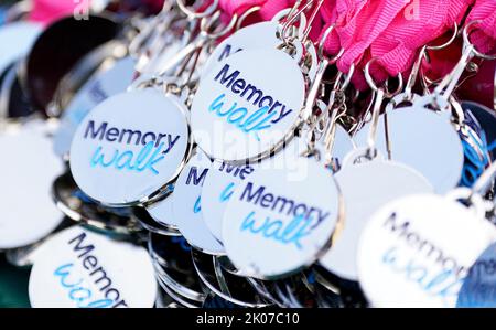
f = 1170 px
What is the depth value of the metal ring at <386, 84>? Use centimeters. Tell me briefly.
The range from the camera to the metal ring at <386, 84> is 50.8 centimeters.
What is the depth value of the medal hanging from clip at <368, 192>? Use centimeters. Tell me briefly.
The range from the camera to the medal hanging from clip at <368, 192> is 45.0 centimeters.
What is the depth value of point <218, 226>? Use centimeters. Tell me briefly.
The range from the camera to point <218, 226> is 47.4 centimeters.
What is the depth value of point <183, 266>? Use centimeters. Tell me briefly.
The range from the camera to point <183, 266> is 51.6 centimeters.
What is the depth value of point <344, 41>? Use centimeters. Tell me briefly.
The range from the camera to point <344, 41> is 50.3 centimeters.
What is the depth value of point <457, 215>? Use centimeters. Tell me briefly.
The range from the camera to point <457, 215> is 43.4 centimeters.
